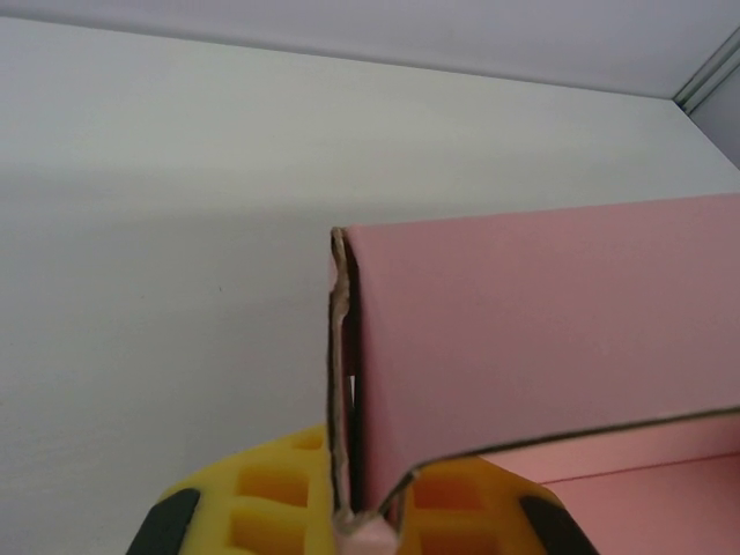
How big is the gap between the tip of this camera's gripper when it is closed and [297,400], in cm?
15.4

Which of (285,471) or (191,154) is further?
(191,154)

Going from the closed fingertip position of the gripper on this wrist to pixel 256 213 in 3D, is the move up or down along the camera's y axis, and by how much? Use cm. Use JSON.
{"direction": "up", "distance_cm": 7.7}

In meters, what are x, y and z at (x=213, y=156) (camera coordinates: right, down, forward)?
(-0.109, -0.086, 0.321)

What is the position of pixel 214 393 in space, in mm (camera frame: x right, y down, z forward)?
(-77, 59, 228)

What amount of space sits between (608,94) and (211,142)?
524 mm

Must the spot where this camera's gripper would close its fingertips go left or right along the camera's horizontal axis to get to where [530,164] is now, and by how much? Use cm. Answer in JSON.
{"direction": "right", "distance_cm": 15.6}

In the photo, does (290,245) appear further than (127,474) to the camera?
Yes

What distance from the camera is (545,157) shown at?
45.2cm

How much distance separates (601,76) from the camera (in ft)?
1.951

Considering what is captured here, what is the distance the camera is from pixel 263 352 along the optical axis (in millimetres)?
248

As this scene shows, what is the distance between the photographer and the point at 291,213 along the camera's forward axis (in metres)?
0.312

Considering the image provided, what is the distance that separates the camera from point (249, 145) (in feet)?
1.109

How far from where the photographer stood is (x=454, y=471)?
70 mm

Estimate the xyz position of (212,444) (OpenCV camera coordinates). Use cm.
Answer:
(-7.3, 7.9, 21.4)

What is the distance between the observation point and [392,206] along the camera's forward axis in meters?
0.345

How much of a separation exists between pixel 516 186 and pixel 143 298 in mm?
318

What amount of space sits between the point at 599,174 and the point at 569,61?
188mm

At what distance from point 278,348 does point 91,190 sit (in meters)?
0.153

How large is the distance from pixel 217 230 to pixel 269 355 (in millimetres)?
91

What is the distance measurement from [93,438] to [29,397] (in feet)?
0.115

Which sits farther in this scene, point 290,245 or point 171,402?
point 290,245

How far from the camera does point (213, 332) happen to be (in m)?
0.247

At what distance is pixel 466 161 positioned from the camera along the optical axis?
0.408 m

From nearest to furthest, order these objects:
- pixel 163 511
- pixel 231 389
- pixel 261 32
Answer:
pixel 163 511, pixel 231 389, pixel 261 32

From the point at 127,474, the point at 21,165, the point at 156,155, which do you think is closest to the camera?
the point at 127,474

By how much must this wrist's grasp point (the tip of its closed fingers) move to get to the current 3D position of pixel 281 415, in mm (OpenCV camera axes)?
(-45, 36, 139)
